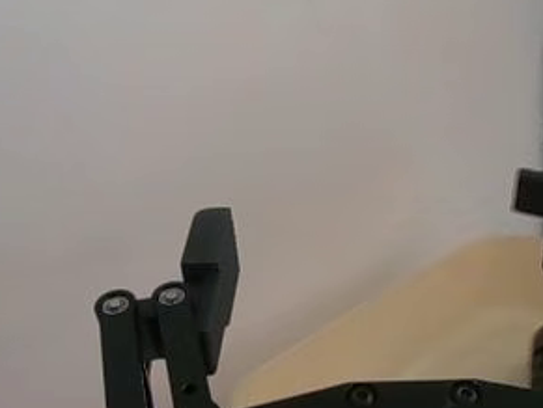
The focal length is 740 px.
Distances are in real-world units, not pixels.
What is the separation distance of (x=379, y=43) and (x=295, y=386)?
0.31 metres

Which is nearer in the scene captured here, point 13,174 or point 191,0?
point 13,174

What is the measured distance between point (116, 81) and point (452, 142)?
0.40m

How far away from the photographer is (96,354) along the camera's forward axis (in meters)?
0.48

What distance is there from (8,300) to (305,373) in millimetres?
191

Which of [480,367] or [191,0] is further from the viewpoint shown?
[480,367]

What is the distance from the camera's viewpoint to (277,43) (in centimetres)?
55.2

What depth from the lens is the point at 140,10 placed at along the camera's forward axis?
0.47 m

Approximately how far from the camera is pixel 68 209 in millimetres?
455

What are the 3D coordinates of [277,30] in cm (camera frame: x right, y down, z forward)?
(0.5, -13.0, 55.0)

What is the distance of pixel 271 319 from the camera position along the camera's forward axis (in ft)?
1.94

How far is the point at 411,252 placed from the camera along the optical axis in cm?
71.7

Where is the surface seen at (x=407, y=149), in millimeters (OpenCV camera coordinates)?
(130, -51, 690)

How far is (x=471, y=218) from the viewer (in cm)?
79.3

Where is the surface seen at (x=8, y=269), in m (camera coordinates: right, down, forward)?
(-0.143, 0.035, 0.435)

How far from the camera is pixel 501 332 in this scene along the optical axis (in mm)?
636

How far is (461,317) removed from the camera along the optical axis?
0.64m

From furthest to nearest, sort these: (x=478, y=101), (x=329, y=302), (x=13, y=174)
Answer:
1. (x=478, y=101)
2. (x=329, y=302)
3. (x=13, y=174)

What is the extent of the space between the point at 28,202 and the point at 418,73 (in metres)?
0.39

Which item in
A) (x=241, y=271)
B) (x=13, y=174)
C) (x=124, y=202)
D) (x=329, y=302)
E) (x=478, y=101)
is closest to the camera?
(x=13, y=174)

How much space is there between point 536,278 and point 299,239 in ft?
0.73

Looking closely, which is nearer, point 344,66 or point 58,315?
point 58,315

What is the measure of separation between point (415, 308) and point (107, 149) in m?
0.28
